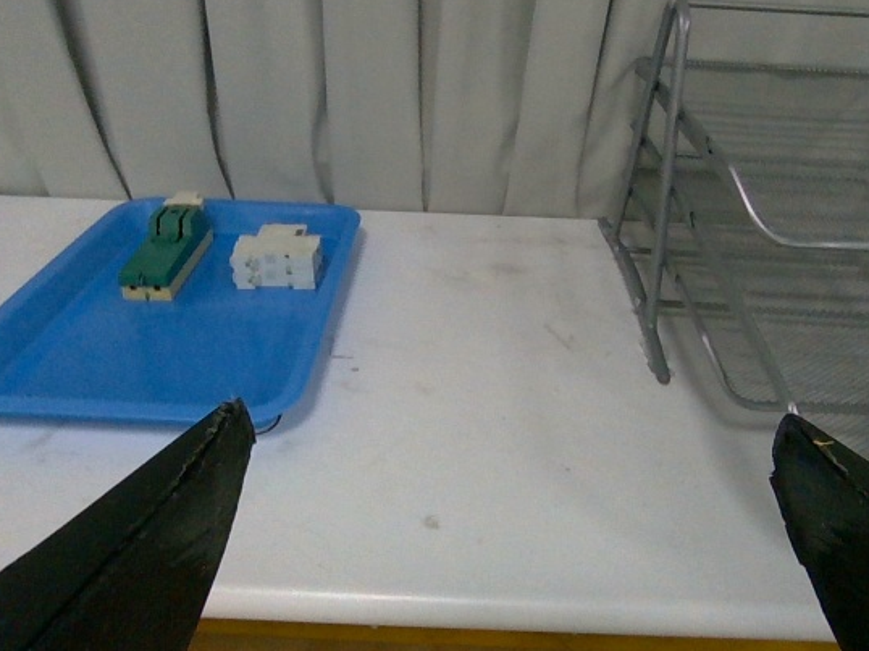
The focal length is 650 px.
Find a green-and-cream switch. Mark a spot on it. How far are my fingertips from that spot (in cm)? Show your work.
Where the fingertips would meet: pixel (500, 408), depth ≈ 10.2 cm
Green-and-cream switch: pixel (163, 252), depth ≈ 60.3 cm
Forward = object depth - fingertip depth = 60.3 - 10.2 = 50.1 cm
Right of the fingertips ≈ -27.1 cm
Down from the fingertips ≈ -4.0 cm
Straight-line distance = √(forward² + right² + down²) = √(50.1² + (-27.1)² + (-4.0)²) = 57.1 cm
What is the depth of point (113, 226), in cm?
66.4
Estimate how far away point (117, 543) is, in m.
0.068
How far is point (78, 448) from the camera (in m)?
0.438
